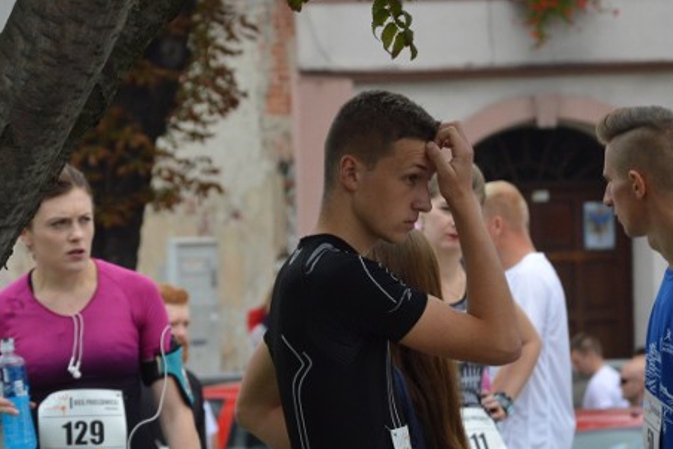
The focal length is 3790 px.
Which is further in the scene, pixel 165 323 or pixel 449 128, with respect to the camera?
pixel 165 323

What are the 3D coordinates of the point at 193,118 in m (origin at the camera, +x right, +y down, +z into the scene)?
(-1.15, -0.86, 30.55)

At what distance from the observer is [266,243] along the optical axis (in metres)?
47.3

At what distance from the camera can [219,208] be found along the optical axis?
1866 inches

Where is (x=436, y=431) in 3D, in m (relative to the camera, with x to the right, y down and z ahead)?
(0.24, 0.50, 9.08)

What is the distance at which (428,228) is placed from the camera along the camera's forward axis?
1448 cm

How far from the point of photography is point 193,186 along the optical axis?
31.5 m

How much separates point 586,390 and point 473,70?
36.3ft

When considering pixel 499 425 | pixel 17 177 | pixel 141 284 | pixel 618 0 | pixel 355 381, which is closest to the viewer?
pixel 17 177

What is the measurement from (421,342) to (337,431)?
27cm

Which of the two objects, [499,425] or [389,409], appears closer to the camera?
[389,409]

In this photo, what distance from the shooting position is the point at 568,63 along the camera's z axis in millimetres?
43234

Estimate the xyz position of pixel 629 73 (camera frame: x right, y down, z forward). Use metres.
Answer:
(3.36, -1.73, 43.69)

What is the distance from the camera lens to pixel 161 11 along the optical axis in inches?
292

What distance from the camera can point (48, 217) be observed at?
12.6 m

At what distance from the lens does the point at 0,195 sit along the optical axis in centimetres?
682

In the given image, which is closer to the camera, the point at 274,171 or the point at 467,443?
the point at 467,443

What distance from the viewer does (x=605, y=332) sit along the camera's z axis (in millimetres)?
44707

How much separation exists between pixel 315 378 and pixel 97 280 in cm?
441

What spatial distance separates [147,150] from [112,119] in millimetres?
388

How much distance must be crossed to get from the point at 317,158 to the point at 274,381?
34757 millimetres

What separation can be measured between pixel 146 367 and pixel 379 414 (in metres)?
4.42

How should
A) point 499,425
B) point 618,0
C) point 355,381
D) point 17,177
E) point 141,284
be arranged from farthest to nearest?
point 618,0 > point 499,425 > point 141,284 > point 355,381 > point 17,177
